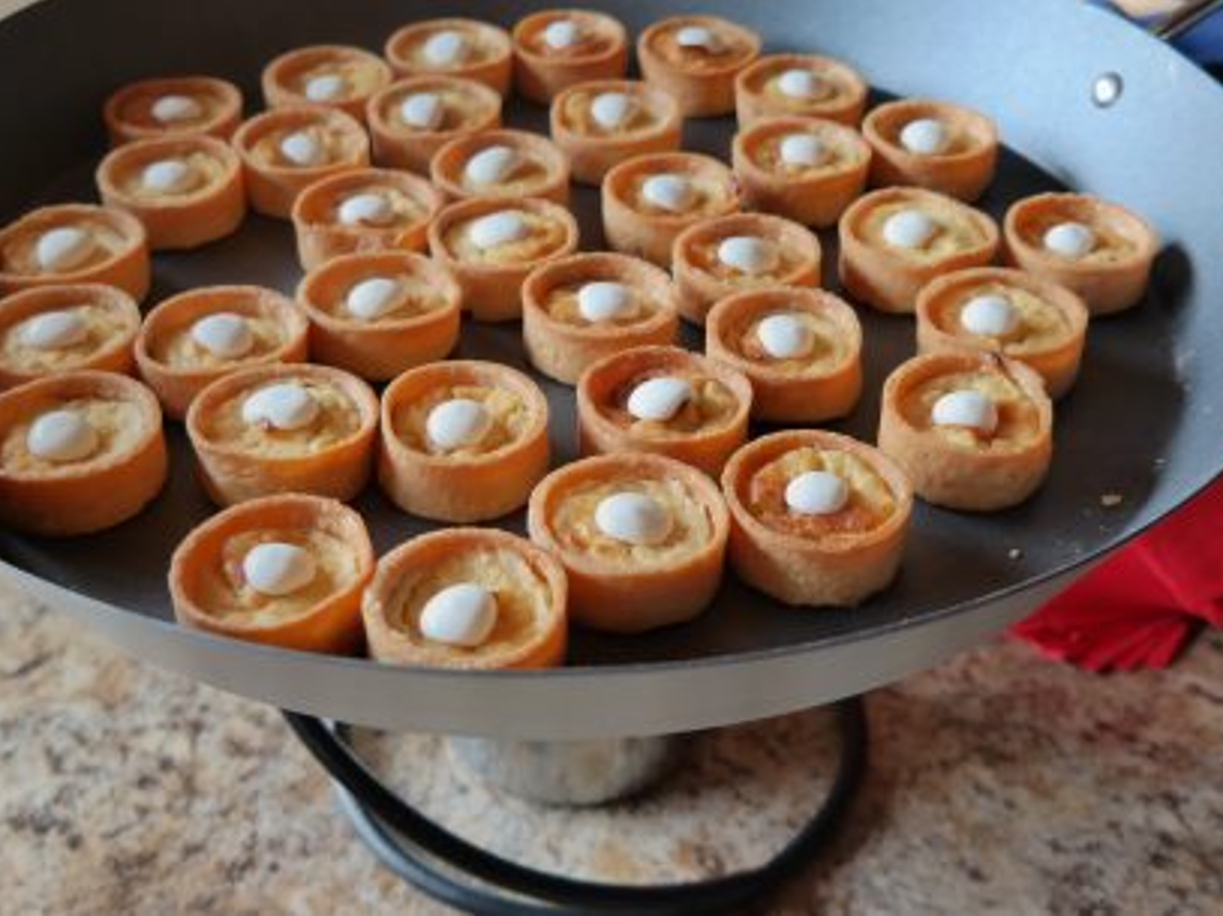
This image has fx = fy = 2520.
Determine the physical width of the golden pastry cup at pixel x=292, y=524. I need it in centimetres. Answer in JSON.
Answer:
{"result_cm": 4.9}
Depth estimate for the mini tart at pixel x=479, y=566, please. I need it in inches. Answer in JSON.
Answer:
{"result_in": 24.6}
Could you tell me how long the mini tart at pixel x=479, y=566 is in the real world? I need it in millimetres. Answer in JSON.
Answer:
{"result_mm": 49}
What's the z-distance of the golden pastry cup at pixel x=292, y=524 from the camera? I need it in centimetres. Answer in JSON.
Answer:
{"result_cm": 63.6}
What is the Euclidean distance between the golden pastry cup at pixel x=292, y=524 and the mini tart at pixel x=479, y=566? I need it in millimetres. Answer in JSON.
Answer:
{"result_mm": 50}
